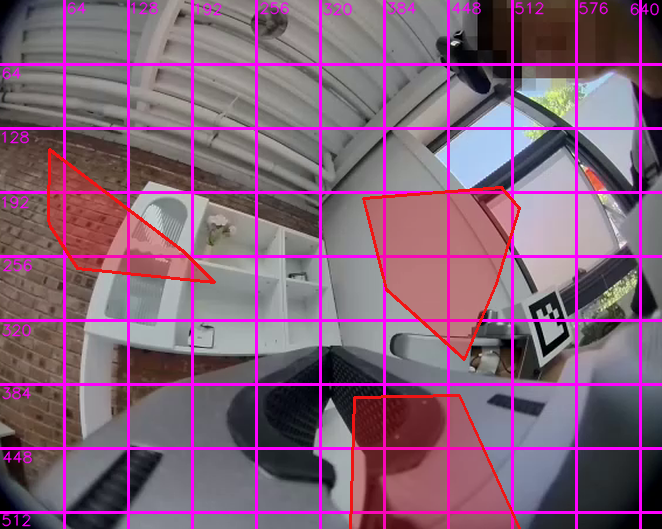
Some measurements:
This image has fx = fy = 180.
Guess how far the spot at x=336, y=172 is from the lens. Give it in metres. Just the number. 1.59
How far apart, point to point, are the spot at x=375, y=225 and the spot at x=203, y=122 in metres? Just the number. 1.51
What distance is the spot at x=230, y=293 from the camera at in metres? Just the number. 0.85
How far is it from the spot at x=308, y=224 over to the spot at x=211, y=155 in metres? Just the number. 1.05
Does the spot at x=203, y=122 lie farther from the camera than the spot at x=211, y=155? nope
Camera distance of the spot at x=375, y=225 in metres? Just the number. 1.28
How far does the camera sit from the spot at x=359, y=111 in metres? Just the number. 1.30
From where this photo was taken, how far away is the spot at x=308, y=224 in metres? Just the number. 1.71
